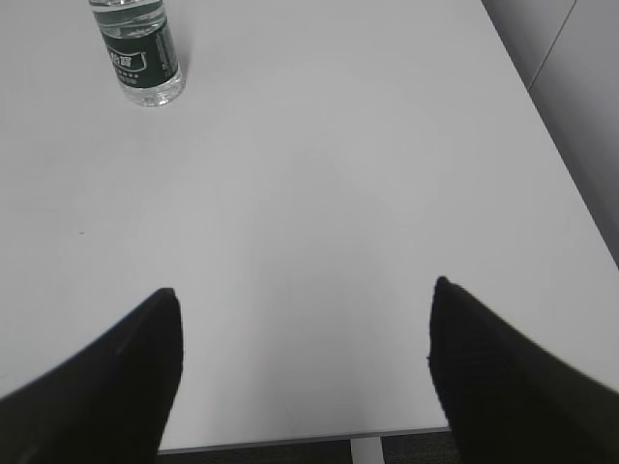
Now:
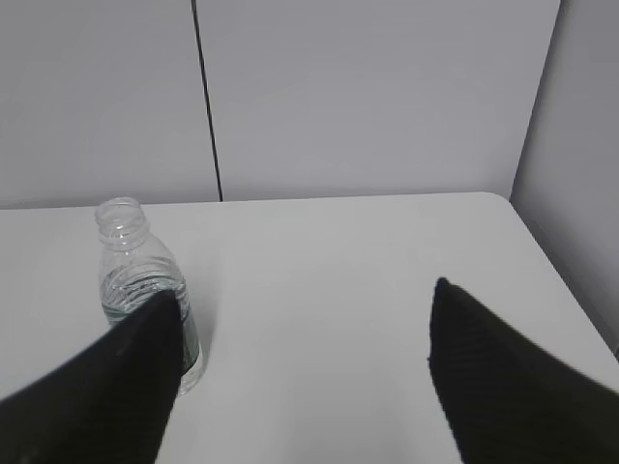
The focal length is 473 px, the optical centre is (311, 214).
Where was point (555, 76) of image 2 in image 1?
out of view
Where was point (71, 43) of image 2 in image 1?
out of view
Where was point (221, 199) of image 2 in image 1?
out of view
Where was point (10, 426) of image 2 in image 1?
on the gripper
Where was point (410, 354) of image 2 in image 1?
[355, 85]
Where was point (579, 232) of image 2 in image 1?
out of view
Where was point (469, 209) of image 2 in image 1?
out of view
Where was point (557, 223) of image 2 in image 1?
out of view
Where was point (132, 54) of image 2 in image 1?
out of view
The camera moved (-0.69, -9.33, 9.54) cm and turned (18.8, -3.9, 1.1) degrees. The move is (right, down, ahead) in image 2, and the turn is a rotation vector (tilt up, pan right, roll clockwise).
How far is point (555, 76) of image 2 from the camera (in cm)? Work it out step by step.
In image 1: out of view, so can't triangulate
Depth by eye ≈ 56.1 cm
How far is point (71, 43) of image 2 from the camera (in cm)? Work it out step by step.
In image 1: out of view, so can't triangulate
Depth by eye ≈ 51.2 cm
